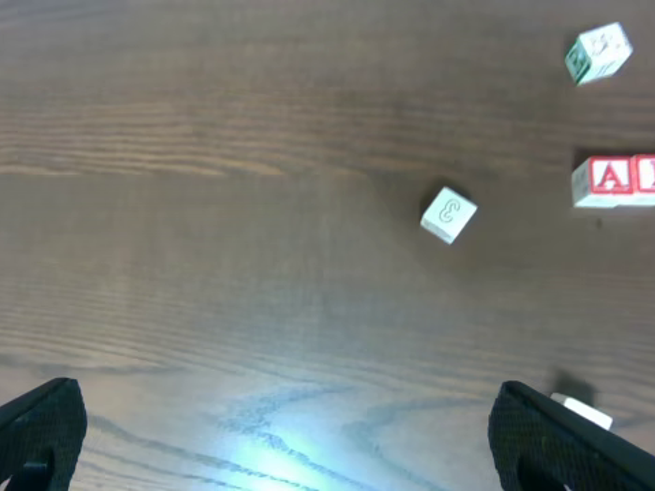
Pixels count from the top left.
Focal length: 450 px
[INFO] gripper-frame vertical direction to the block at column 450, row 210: down
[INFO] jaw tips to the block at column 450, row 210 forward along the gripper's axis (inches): 10
